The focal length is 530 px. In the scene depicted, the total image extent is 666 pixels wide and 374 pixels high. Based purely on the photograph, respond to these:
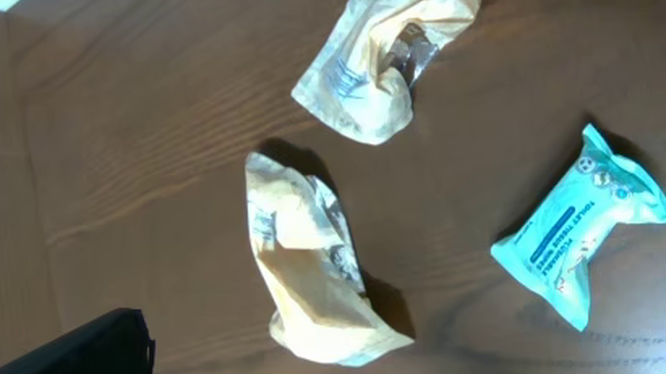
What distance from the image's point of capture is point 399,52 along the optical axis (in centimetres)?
42.6

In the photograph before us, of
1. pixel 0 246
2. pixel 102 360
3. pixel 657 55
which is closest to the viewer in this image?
pixel 102 360

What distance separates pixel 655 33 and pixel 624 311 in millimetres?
203

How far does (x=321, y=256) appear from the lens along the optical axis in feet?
1.595

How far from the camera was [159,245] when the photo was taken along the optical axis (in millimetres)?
626

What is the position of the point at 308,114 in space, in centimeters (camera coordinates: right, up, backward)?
(-2.2, 7.1, -51.1)

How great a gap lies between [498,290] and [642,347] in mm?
110

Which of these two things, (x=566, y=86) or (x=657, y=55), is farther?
(x=566, y=86)

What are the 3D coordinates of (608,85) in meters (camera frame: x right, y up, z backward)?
(0.204, 0.075, -0.364)

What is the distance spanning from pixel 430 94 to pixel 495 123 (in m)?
0.063

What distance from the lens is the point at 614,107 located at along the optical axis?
36.2 centimetres

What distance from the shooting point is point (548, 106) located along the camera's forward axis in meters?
0.388

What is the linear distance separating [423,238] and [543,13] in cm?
20.8

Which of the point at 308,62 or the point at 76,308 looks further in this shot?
the point at 76,308

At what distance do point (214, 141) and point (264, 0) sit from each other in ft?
0.515

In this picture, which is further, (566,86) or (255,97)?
(255,97)

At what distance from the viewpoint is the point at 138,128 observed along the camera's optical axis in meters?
0.644

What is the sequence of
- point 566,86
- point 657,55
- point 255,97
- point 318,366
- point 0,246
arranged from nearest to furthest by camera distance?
point 657,55 → point 566,86 → point 318,366 → point 255,97 → point 0,246

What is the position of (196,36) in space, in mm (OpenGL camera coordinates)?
(-148, 166, -591)

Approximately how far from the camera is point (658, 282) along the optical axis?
0.350 m

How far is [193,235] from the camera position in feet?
1.956

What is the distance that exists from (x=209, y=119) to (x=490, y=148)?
0.310 meters

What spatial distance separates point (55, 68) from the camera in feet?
2.404
